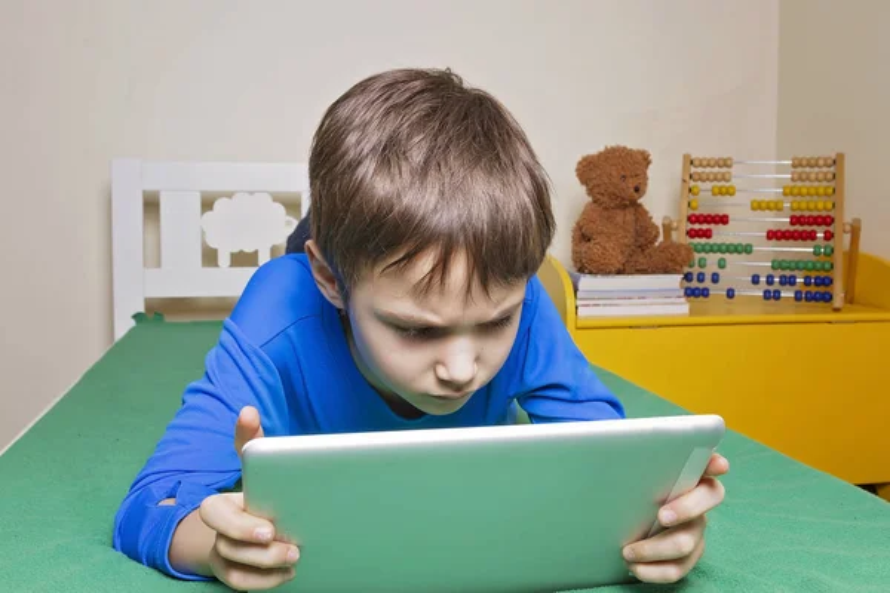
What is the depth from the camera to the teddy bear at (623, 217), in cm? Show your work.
Opposite edges: (630, 147), (630, 274)
True size parallel to the image plane ≈ 29.4 cm
Size in pixels = 274 - 147 = 127 px
Focal length ≈ 890 px
Depth = focal length × true size / size in pixels = 890 × 29.4 / 127 = 206.0 cm
